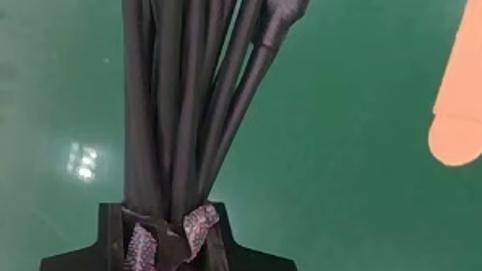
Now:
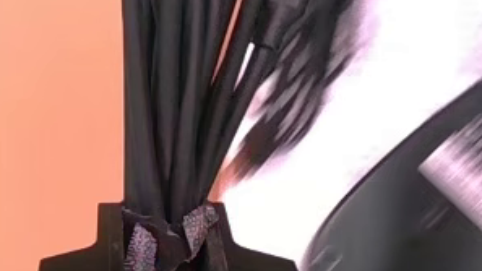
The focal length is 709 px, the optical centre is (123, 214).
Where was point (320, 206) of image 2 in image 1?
out of view
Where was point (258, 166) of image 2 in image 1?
out of view
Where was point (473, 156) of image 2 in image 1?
out of view
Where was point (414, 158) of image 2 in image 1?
out of view
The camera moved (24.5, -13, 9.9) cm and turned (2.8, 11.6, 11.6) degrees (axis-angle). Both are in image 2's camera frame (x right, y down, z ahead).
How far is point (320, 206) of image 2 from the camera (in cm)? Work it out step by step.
In image 1: out of view, so can't triangulate
Estimated depth ≈ 27.4 cm
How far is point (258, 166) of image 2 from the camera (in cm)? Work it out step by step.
In image 1: out of view, so can't triangulate
Estimated depth ≈ 29.2 cm
